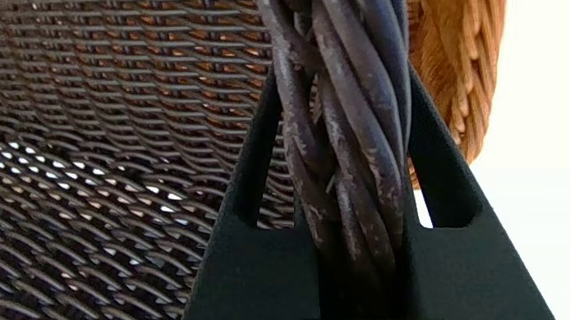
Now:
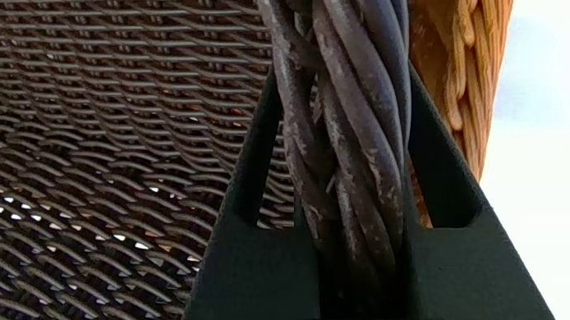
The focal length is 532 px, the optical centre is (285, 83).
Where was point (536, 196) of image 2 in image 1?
[544, 122]
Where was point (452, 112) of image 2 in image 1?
out of view
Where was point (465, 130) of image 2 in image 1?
out of view
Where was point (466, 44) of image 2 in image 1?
out of view
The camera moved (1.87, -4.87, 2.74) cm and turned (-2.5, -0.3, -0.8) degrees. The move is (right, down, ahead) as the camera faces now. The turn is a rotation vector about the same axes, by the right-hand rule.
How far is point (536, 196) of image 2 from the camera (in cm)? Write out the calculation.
In image 1: (544, 122)
Lens distortion: small
With the camera's turn undone = (544, 122) rotated by (2.5, 0.3, 0.8) degrees = (546, 102)
Shift in y = 102 - 196 = -94 px
Pixels from centre = 102 - 83 = 19 px
Depth = (focal length * move down - pixels from centre * move ahead) / shift = (532 * (-4.87) - 19 * 2.74) / (-94) = (-2590.84 - 52.06) / (-94) = -2642.9 / (-94) = 28.1 cm
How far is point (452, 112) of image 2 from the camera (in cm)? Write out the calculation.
In image 1: out of view, so can't triangulate
Depth by eye ~ 13.6 cm
